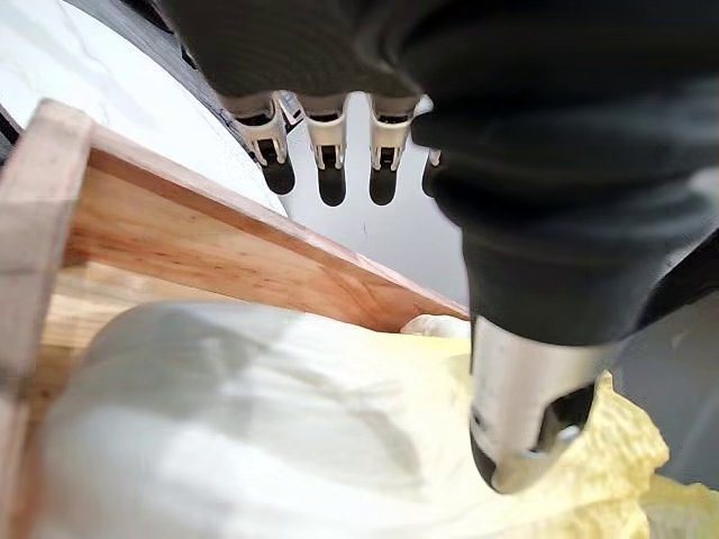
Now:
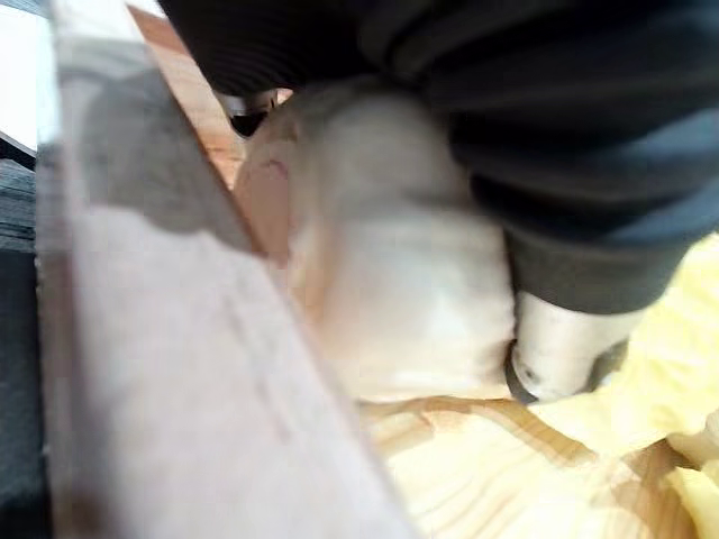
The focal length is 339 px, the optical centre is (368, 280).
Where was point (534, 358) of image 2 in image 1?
on the gripper
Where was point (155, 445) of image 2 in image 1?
out of view
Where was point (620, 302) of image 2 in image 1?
on the gripper
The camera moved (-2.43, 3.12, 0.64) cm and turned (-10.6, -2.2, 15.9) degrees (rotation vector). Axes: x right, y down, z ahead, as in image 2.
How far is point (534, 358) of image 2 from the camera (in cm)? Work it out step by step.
In image 1: it moves with the camera, so can't triangulate
Depth ≈ 7.8 cm
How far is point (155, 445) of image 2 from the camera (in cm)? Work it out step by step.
In image 1: out of view, so can't triangulate
Depth ≈ 4.9 cm
